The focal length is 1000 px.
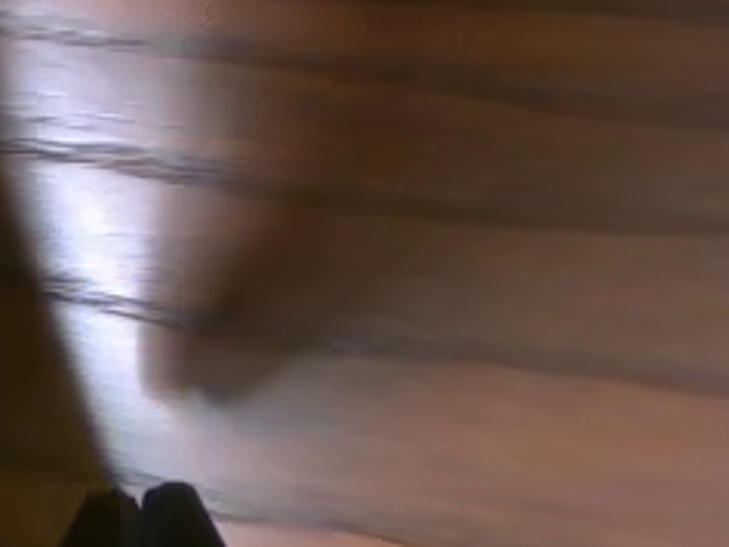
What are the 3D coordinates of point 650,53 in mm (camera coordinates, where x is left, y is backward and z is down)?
(-22, -85, -18)

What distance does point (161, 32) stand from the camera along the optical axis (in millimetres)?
80

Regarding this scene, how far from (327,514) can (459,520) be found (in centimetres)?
1.4

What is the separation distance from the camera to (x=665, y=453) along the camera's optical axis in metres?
0.11

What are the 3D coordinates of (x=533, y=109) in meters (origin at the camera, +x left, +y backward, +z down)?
(-0.013, -0.087, -0.014)

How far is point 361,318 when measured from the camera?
0.10 m

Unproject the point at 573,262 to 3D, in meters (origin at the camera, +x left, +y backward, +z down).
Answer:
(-0.018, -0.096, -0.001)

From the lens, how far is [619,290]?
0.10m

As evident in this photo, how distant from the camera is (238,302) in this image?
0.10m

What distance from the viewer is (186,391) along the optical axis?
4.06 inches

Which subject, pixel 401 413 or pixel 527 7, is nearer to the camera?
pixel 527 7

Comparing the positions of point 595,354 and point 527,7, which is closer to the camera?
point 527,7

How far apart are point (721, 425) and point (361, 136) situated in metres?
0.05

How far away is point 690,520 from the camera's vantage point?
0.12m

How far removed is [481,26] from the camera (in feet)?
0.27

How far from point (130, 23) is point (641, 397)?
0.199ft

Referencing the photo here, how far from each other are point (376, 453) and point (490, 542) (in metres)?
0.02

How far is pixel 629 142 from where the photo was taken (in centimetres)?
8.9

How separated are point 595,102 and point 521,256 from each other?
0.051 ft

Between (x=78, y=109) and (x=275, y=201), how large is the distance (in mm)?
19

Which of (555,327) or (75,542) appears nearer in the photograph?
(75,542)
